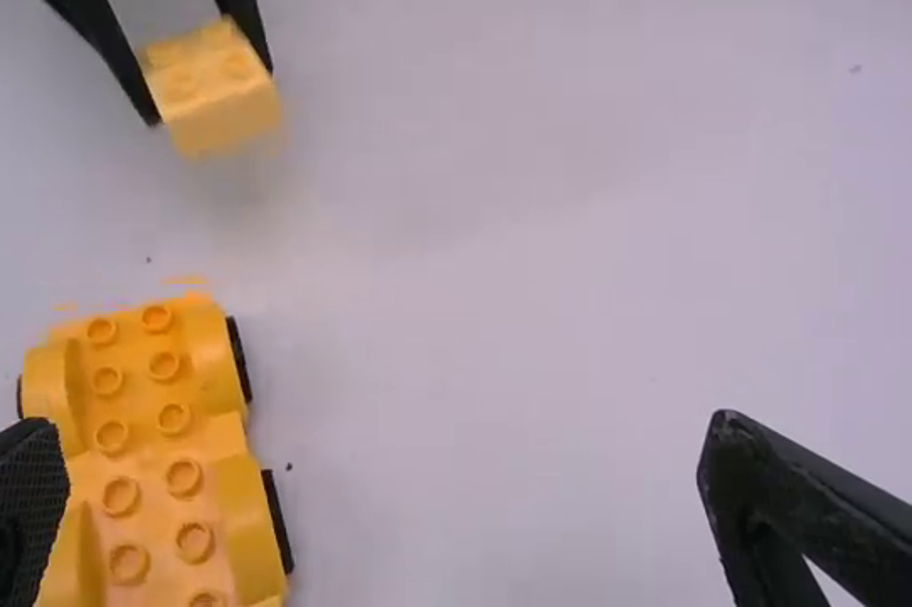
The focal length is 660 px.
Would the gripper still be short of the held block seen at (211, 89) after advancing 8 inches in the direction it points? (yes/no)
No
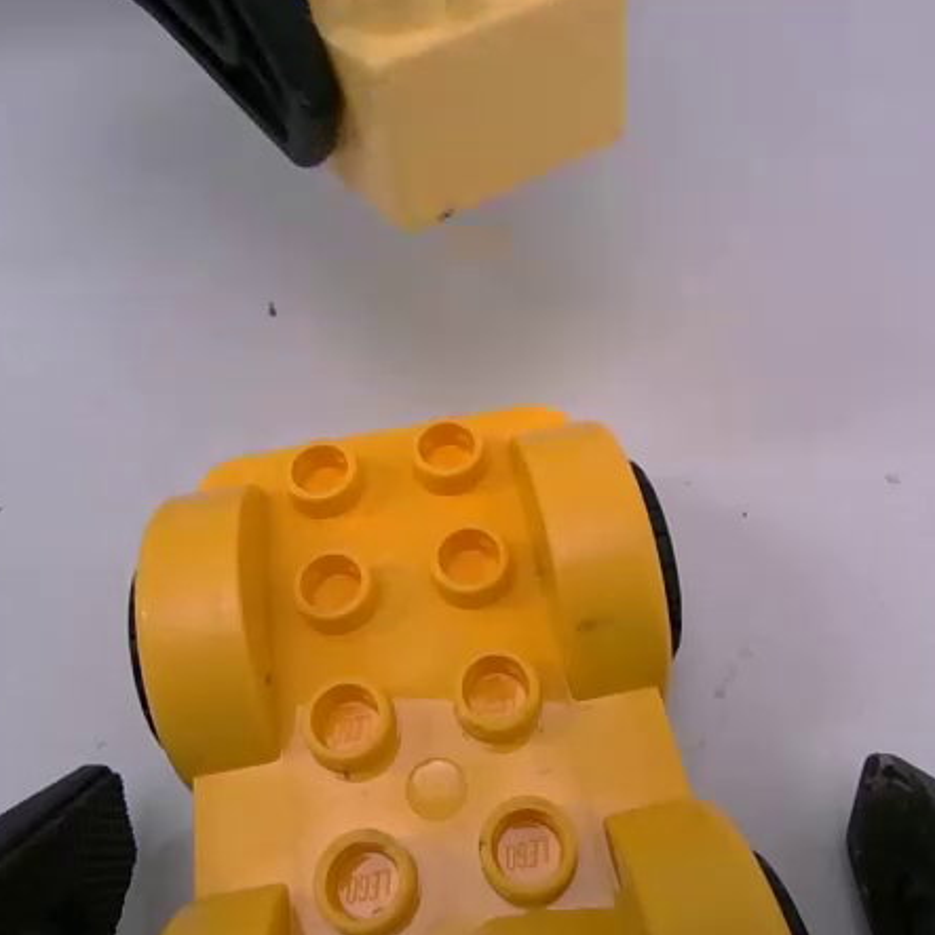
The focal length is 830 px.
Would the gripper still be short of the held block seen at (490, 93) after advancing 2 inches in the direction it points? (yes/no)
No
